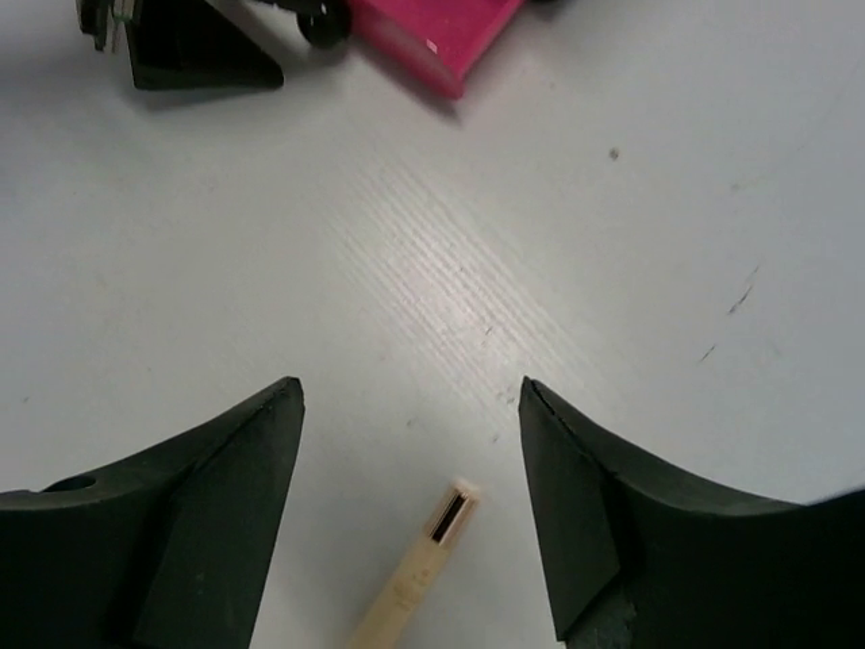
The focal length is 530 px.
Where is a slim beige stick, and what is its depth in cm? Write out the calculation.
Pixel: (383, 625)
Edges: (402, 562), (433, 581)
Size in pixels = sqrt((433 - 402)^2 + (581 - 562)^2) = 36 px
True size: about 1.9 cm
Depth = focal length * true size / size in pixels = 530 * 1.9 / 36 = 28.0 cm
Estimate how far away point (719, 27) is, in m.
0.321
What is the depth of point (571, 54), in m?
0.320
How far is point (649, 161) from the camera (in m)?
0.312
